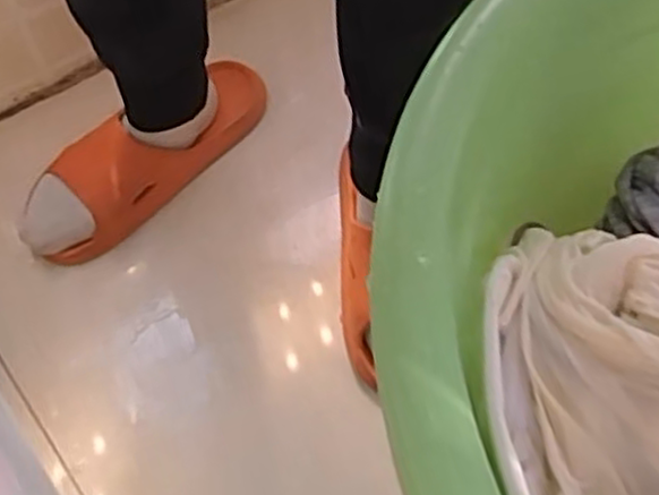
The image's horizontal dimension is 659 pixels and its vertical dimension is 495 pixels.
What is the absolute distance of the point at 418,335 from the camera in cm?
26.2

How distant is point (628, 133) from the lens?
0.43m

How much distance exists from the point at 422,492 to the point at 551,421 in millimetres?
111

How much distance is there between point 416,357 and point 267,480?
0.46 metres

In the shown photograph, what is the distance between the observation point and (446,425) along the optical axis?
0.24 meters

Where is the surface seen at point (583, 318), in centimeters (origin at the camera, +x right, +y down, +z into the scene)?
(10.7, 2.9, 33.2)

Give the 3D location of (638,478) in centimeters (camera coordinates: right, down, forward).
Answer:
(12.5, 9.2, 32.5)

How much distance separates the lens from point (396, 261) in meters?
0.28

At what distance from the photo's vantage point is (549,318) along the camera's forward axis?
1.116 ft

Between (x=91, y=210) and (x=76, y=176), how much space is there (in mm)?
36

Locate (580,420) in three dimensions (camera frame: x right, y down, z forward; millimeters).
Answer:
(102, 69, 326)

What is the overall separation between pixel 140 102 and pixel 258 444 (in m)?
0.32

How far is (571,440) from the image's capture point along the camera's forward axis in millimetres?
328

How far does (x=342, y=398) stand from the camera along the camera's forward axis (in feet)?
2.31

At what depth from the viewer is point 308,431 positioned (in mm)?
695

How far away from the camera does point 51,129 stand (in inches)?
33.78
